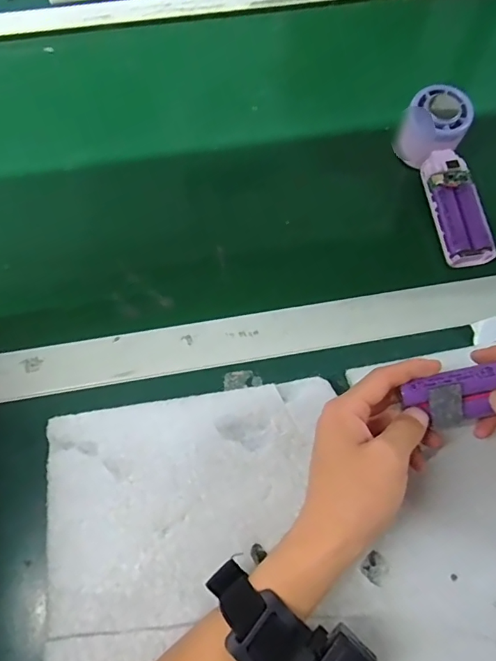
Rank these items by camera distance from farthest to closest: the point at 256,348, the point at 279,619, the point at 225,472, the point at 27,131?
the point at 27,131, the point at 256,348, the point at 225,472, the point at 279,619

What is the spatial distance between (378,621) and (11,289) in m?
0.515

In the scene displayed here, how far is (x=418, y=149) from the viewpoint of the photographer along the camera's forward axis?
0.445 metres

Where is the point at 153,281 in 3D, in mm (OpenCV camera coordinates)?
(-112, -58, 568)

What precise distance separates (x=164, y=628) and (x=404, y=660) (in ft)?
0.489

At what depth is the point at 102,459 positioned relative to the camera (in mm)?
339

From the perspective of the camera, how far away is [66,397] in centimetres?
37.5

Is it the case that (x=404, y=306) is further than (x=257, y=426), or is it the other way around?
(x=404, y=306)

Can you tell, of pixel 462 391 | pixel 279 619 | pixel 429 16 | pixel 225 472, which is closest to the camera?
pixel 279 619

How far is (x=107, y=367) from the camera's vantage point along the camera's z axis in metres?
0.383

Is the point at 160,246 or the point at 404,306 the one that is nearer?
the point at 404,306

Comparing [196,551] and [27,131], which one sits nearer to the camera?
[196,551]

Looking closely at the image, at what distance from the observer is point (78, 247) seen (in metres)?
0.578

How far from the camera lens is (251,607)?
25.2 cm

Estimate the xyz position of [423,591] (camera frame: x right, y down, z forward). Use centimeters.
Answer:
(11.4, 16.9, 30.7)

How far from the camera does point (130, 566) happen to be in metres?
0.312

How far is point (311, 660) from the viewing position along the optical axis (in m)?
0.262

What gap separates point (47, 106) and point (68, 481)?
0.430 m

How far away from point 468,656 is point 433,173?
36.8 centimetres

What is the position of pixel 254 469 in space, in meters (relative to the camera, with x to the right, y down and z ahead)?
(0.004, 0.099, 0.340)

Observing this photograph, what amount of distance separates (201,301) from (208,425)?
0.229 meters

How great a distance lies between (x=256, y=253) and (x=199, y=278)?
3.07 inches

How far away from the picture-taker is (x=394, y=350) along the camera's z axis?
0.386 metres
